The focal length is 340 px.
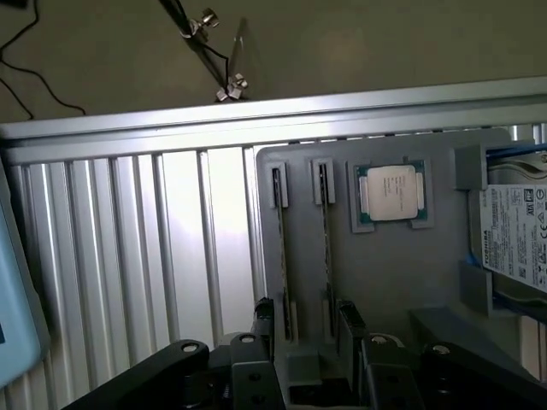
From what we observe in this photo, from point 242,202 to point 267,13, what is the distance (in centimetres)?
108.6

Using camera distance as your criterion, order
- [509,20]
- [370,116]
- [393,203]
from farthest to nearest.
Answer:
1. [509,20]
2. [370,116]
3. [393,203]

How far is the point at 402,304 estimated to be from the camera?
278 millimetres

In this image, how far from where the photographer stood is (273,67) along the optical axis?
115.4 centimetres

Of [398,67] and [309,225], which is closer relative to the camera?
[309,225]

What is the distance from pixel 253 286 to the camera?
29.2 centimetres

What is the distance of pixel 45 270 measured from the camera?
0.977 feet

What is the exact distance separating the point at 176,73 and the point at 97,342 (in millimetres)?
1070

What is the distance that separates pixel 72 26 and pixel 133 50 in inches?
9.48

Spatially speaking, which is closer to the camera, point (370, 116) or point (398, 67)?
point (370, 116)

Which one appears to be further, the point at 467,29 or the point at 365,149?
the point at 467,29

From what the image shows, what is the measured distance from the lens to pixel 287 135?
282mm

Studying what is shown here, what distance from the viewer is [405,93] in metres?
0.276

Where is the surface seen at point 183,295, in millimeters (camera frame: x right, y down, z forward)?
(-79, 76, 295)

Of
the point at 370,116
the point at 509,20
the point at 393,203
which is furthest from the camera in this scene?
the point at 509,20

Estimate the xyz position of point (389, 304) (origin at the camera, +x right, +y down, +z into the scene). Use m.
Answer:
(0.096, 0.079, 0.278)

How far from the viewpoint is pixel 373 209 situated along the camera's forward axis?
0.262 meters

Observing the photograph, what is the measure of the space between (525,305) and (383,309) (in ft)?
0.324

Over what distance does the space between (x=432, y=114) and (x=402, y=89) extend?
0.106ft

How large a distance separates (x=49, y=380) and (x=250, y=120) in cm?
29.6

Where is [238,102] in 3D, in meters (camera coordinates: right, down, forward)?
(-0.028, -0.088, 0.278)

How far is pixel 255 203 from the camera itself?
290 millimetres

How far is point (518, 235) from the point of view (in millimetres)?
208
